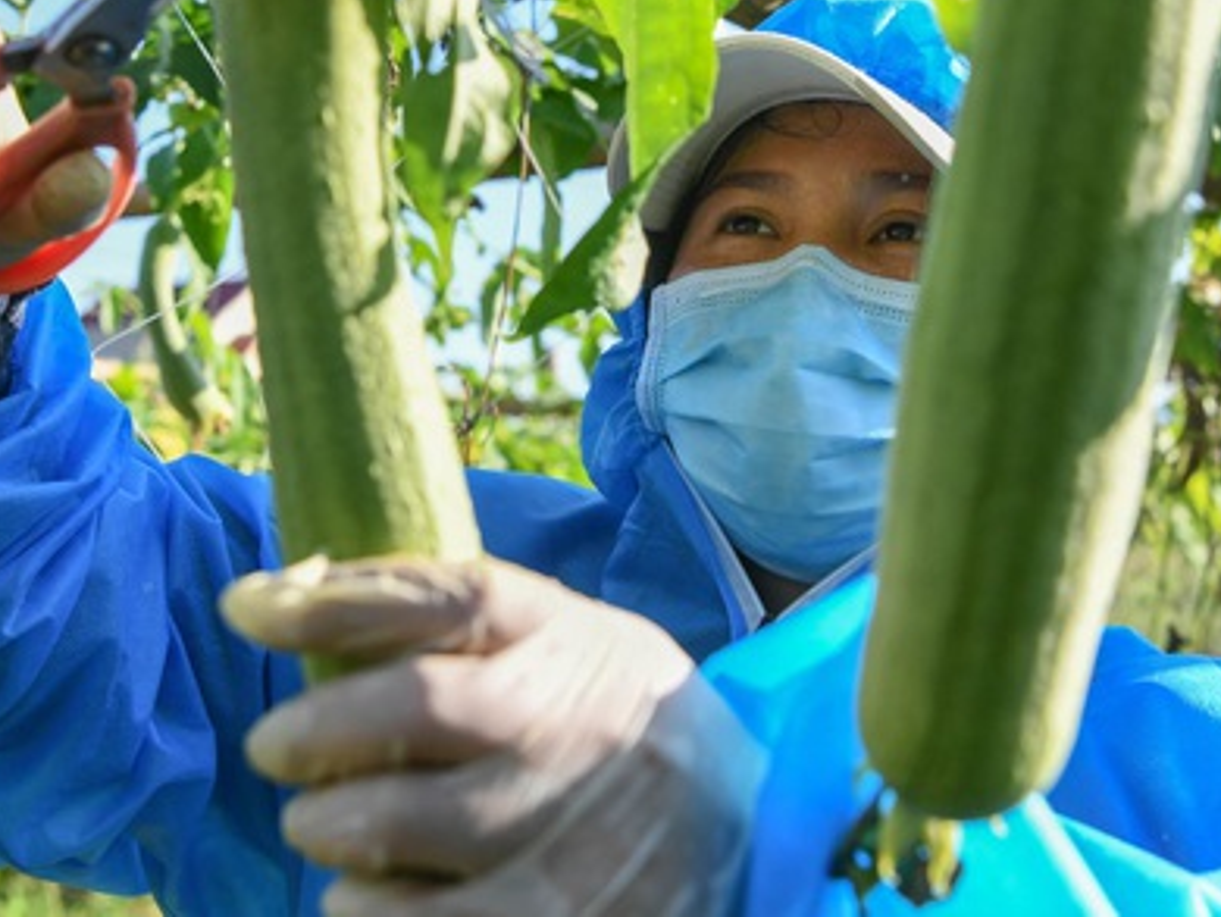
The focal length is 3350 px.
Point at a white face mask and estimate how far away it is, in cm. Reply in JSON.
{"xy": [781, 402], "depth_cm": 158.3}
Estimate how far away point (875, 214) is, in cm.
165.1
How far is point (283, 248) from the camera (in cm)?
90.5
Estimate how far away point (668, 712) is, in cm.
98.3
